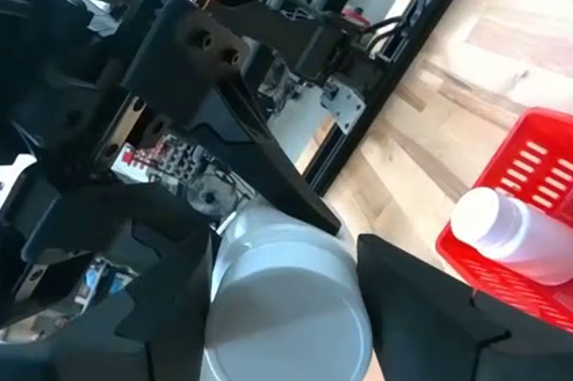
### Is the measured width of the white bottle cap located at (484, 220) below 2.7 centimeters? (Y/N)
N

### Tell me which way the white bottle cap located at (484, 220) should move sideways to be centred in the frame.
Left

